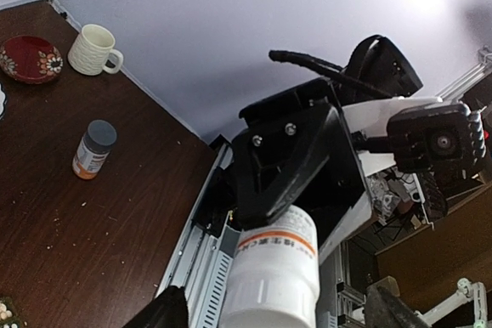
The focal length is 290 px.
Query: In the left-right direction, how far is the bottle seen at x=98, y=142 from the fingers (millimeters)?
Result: Looks like 273 mm to the left.
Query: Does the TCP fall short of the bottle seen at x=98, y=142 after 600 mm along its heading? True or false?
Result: False
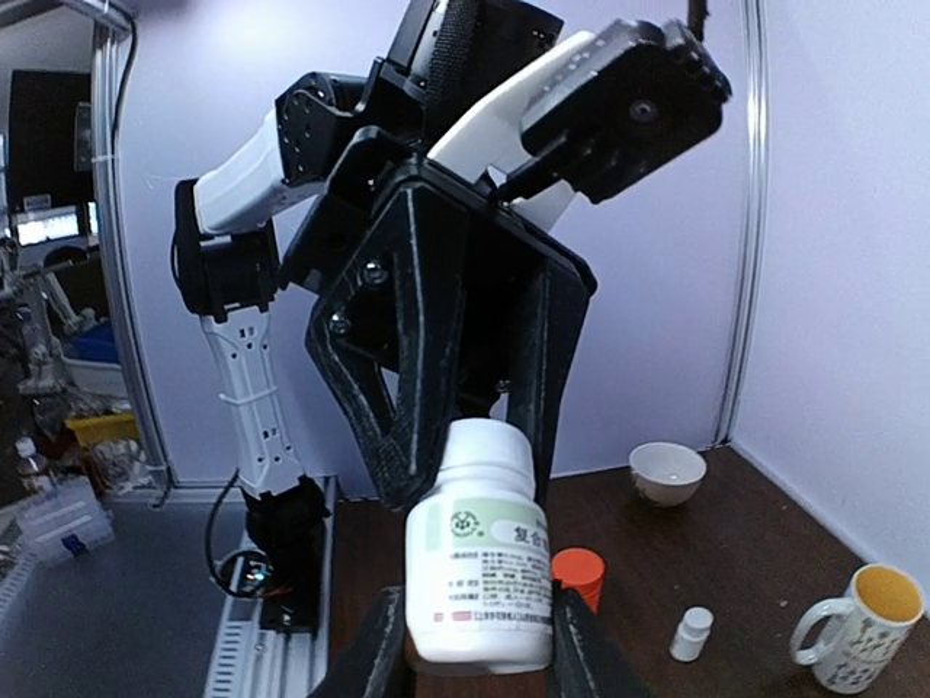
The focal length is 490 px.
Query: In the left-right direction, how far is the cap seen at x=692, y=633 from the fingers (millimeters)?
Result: Looks like 217 mm to the right.
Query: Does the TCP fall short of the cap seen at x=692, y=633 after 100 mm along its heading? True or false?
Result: True
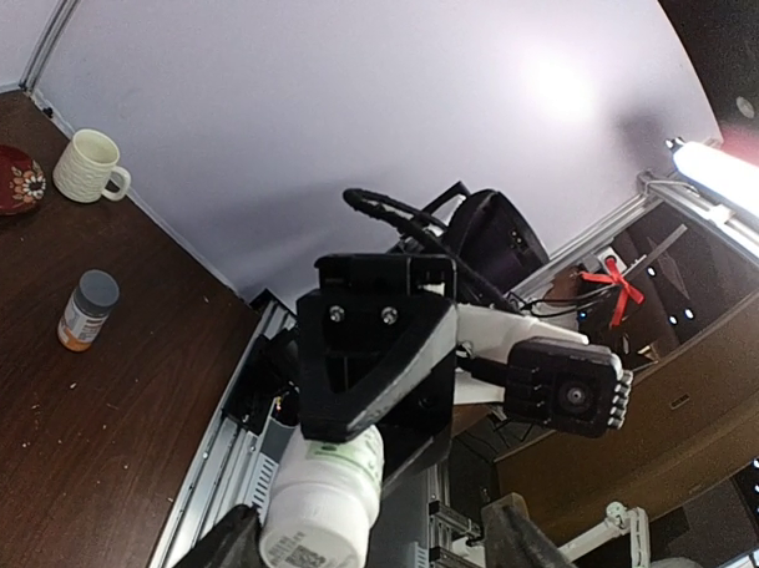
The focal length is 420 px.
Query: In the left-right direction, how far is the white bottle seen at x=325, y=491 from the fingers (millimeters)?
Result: Looks like 12 mm to the left.
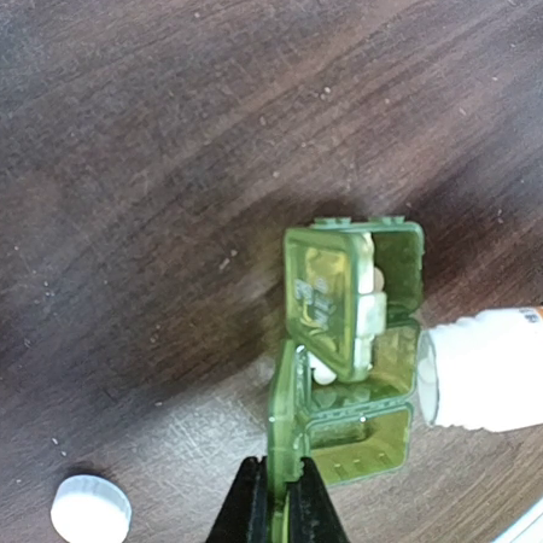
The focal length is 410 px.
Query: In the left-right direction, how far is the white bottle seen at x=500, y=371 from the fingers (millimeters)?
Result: Looks like 50 mm to the right.
